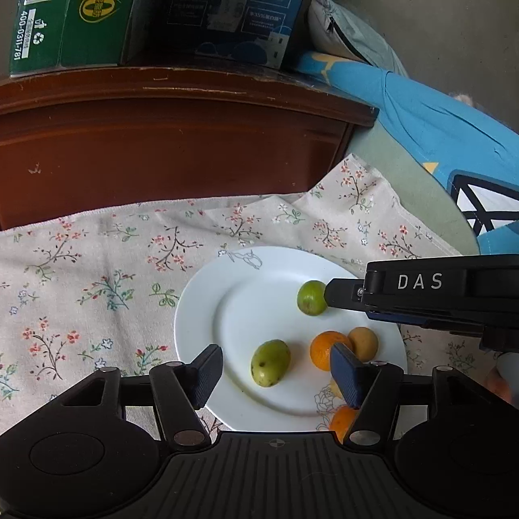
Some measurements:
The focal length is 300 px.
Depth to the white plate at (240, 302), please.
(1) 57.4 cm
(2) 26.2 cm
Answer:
2
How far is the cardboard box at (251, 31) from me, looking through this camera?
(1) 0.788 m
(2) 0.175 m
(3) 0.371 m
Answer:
3
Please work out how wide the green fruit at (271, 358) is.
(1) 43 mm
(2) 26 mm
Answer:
2
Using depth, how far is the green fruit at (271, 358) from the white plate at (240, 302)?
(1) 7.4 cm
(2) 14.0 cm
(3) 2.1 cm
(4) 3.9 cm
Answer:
1
